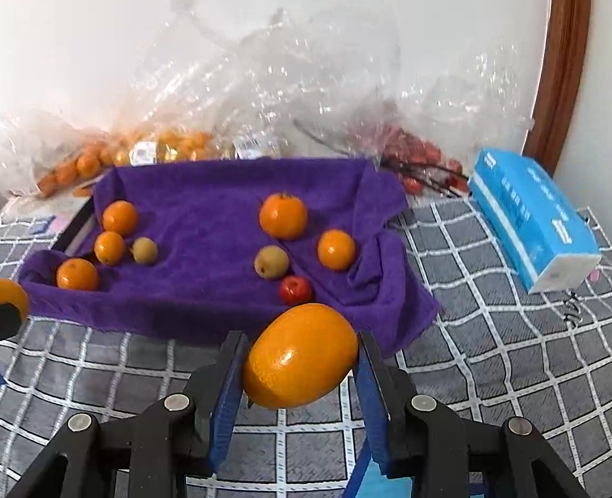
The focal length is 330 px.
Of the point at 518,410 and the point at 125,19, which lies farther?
the point at 125,19

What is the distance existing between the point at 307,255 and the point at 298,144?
161 mm

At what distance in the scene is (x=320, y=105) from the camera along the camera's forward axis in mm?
334

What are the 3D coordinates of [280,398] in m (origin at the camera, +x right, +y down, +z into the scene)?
(-0.008, 0.046, 0.095)

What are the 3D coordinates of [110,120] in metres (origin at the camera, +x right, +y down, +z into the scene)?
(-0.338, -0.225, 0.468)

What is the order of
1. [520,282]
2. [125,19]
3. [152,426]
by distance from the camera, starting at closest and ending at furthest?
[152,426], [520,282], [125,19]

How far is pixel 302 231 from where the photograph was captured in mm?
299

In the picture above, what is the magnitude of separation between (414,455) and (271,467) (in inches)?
5.51

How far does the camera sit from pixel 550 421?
0.531ft

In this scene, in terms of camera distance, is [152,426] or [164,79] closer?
[152,426]

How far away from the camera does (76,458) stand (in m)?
0.048

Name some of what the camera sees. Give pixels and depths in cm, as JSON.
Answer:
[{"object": "blue tissue pack", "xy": [534, 218], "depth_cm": 23.9}]

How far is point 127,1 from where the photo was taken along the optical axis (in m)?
0.338

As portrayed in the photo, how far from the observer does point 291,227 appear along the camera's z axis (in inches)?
11.40

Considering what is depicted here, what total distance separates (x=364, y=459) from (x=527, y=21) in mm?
616

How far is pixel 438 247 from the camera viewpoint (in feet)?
0.980

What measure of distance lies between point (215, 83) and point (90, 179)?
24.3 centimetres

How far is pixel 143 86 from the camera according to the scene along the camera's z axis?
0.374 meters
